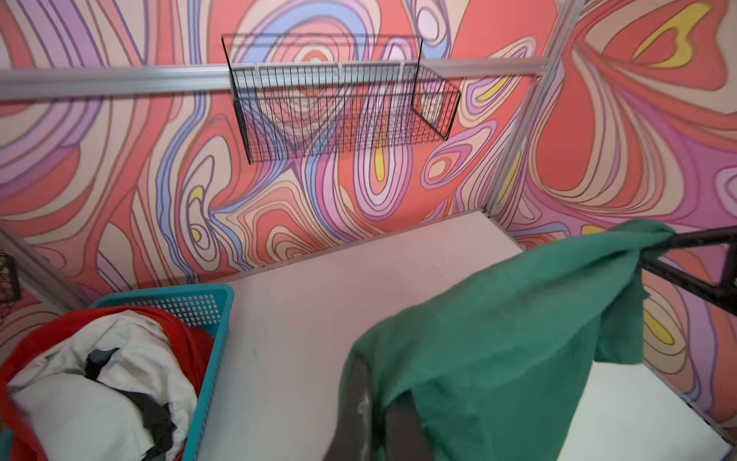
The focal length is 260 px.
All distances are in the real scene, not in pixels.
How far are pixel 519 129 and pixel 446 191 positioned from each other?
0.917ft

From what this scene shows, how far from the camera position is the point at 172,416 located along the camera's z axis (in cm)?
38.1

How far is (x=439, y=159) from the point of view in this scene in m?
0.778

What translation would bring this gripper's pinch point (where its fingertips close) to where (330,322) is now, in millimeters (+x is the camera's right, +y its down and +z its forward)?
(-94, 162, 518)

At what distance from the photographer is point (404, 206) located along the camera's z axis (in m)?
0.837

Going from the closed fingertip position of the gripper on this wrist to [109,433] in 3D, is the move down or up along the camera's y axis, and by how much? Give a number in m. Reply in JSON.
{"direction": "down", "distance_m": 0.203}

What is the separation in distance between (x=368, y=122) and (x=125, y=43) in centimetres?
43.8

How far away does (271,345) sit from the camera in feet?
1.855

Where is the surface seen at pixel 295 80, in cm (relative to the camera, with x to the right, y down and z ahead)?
(-13.8, -25.0, 47.1)

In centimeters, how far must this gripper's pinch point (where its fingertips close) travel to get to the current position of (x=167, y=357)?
46.4

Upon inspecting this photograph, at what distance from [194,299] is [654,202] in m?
1.004

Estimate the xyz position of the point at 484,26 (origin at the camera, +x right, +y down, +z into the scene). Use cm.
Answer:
(26.2, -43.0, 59.2)

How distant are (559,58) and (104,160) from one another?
104.3 centimetres

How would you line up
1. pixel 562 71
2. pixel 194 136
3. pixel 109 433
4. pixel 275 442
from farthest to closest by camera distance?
1. pixel 562 71
2. pixel 194 136
3. pixel 275 442
4. pixel 109 433

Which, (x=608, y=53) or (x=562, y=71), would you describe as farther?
(x=562, y=71)

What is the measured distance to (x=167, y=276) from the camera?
64.6 cm

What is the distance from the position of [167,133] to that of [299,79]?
0.265 metres

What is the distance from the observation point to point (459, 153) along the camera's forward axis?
2.608 feet

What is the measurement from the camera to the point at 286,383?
51.5 cm

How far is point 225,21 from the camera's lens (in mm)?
425

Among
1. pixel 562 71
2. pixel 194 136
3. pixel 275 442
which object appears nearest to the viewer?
pixel 275 442

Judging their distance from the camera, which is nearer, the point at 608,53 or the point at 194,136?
the point at 194,136

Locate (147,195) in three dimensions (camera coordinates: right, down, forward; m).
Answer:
(-0.458, -0.060, 0.526)

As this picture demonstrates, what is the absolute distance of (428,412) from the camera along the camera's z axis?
92mm

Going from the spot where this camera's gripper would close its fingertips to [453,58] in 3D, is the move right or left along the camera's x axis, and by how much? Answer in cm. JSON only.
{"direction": "right", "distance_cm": 19.8}

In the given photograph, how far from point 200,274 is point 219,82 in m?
0.465

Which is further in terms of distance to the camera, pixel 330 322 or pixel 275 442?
pixel 330 322
